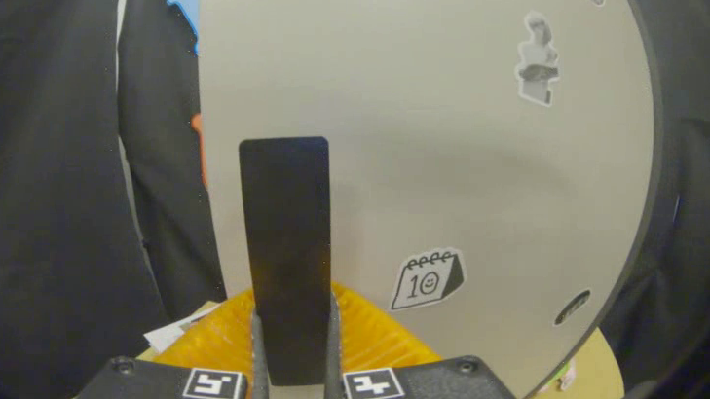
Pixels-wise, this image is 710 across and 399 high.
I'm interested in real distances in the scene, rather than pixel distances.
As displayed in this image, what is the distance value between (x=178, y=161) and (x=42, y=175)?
432mm

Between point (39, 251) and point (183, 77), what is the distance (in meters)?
0.748

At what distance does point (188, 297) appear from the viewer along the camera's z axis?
2.913 feet

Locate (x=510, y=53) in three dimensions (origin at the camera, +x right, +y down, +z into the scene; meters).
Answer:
(0.114, -0.107, 0.173)

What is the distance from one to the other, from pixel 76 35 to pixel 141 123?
1.381ft

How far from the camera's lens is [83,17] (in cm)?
51.5

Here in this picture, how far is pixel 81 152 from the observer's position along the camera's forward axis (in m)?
0.633

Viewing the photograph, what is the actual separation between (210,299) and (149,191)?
439mm

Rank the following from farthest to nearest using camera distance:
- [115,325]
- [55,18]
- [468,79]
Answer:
[115,325] → [55,18] → [468,79]

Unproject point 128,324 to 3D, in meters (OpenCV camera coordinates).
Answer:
(-0.720, 0.526, 0.771)

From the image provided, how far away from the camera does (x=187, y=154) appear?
0.773 metres

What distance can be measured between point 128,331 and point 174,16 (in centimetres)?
122.2

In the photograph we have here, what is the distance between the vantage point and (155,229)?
83.0 centimetres

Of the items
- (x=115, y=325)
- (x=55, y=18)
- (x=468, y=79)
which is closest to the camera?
(x=468, y=79)

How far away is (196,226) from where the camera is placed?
2.686ft

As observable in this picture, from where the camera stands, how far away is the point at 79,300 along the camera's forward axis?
63.2 centimetres

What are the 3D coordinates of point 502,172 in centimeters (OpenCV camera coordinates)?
(10.1, -1.7, 19.6)

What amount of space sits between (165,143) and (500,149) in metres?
0.869

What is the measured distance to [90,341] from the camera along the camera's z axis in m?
0.642

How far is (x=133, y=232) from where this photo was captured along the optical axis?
80.3 cm

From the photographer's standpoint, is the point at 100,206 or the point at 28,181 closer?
the point at 28,181

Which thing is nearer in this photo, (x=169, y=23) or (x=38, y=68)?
(x=38, y=68)

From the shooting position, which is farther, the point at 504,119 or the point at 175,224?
the point at 175,224
